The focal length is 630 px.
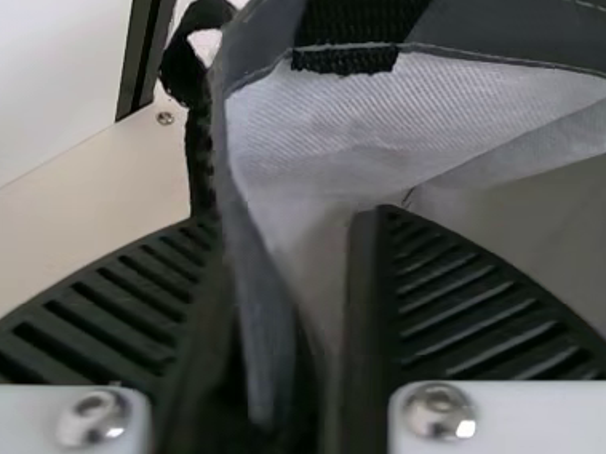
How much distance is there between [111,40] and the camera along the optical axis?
409mm

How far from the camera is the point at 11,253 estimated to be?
437 millimetres

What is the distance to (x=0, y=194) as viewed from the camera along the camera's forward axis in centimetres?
45.1

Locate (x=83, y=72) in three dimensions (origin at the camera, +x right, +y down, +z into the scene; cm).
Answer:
(-14.5, -10.3, 41.7)

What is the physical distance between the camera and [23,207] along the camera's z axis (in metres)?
0.452

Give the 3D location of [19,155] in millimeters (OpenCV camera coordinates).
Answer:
(-193, -49, 438)

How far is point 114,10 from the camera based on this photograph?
0.388 meters

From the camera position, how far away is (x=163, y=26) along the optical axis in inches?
17.39

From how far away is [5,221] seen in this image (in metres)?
0.444

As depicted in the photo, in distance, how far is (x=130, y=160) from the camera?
0.494 m

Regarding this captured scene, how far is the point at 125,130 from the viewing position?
0.504 metres
